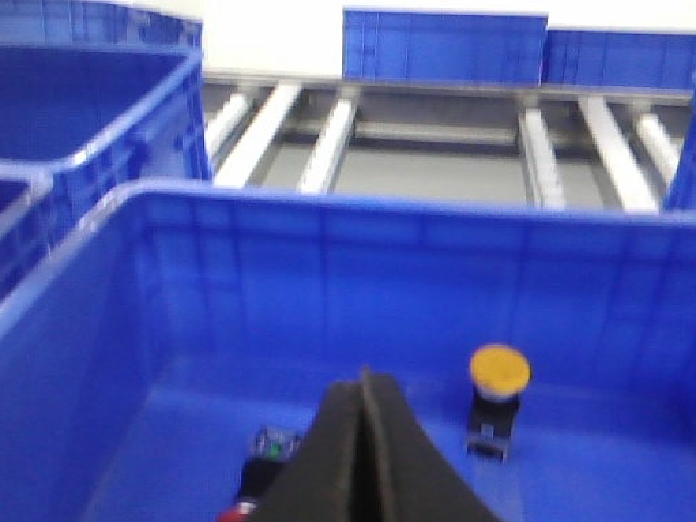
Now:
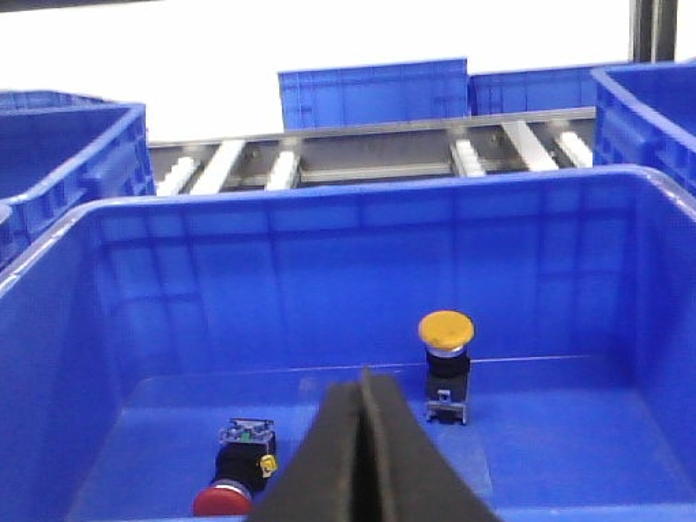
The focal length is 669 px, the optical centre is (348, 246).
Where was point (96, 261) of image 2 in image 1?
[137, 243]
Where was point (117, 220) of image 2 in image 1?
[163, 203]
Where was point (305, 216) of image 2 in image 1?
[362, 223]
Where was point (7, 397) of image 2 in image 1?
[34, 402]
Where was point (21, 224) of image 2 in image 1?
[62, 190]
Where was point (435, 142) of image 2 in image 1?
[502, 109]
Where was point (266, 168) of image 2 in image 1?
[321, 115]
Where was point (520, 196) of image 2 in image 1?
[602, 237]
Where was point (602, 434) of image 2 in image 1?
[651, 499]
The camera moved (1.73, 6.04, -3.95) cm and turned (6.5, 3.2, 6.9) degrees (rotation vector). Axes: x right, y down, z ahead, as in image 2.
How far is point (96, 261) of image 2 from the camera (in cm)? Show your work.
In image 1: (137, 243)
Lens distortion: small
Without the rotation = (137, 243) rotated by (-6.5, -3.2, -6.9) degrees = (99, 348)
Parallax in y = 348 − 261 = 87 px
Pixels from centre = 348 − 246 = 102 px
Depth = (focal length × move down − pixels from centre × move ahead) / parallax = (669 × 6.04 − 102 × (-3.95)) / 87 = (4040.76 − (-402.9)) / 87 = 4443.66 / 87 = 51.1 cm
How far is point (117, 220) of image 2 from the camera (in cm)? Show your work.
In image 1: (163, 203)
Lens distortion: small
Without the rotation = (163, 203) rotated by (-6.5, -3.2, -6.9) degrees = (123, 304)
Parallax in y = 304 − 220 = 84 px
Pixels from centre = 304 − 246 = 58 px
Depth = (focal length × move down − pixels from centre × move ahead) / parallax = (669 × 6.04 − 58 × (-3.95)) / 84 = (4040.76 − (-229.1)) / 84 = 4269.86 / 84 = 50.8 cm
